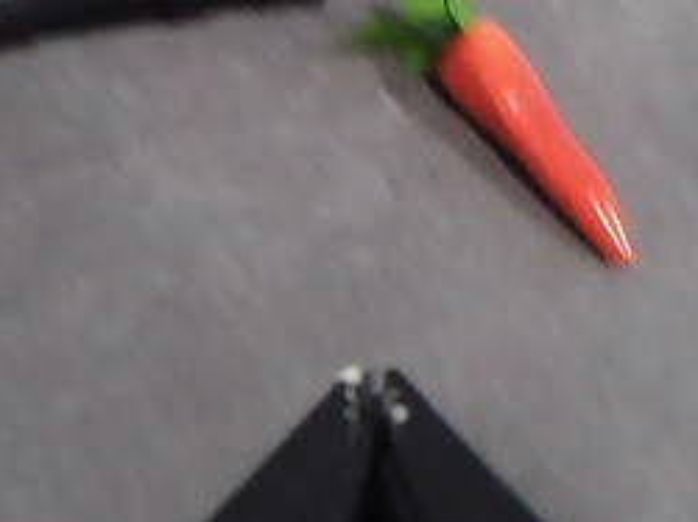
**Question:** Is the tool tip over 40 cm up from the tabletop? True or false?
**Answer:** False

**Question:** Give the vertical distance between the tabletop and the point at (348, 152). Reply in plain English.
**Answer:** Relative to the tabletop, the height of the point at (348, 152) is 0.0 cm.

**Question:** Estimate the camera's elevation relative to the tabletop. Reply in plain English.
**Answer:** The camera is 36.6 cm above the tabletop.

